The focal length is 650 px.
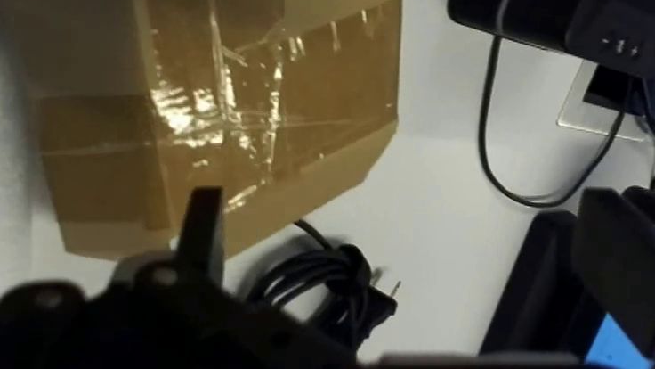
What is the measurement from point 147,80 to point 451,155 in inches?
10.61

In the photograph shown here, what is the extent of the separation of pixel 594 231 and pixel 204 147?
0.123 metres

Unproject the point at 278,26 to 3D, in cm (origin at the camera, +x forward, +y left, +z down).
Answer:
(22.4, 1.7, -5.5)

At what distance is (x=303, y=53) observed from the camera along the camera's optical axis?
23.8cm

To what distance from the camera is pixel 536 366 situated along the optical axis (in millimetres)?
102

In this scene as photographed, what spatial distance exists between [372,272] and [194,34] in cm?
25.9

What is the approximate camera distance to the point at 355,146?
0.281 meters

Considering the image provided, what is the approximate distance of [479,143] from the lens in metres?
0.440

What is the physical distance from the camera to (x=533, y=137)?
0.484 meters

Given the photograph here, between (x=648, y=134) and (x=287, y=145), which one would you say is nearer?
(x=287, y=145)

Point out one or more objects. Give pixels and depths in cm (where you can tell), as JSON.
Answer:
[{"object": "coiled black cable", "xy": [313, 278]}, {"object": "box", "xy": [236, 11], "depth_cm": 20.9}]

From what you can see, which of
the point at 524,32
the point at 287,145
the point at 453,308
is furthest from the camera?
the point at 453,308

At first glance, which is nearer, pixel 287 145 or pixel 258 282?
pixel 287 145

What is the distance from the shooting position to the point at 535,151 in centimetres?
49.5

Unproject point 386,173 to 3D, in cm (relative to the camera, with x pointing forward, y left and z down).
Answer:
(39.4, -3.5, -0.7)

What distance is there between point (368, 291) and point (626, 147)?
32.4cm

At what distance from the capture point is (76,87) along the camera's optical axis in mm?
197

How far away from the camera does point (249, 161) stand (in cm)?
23.9
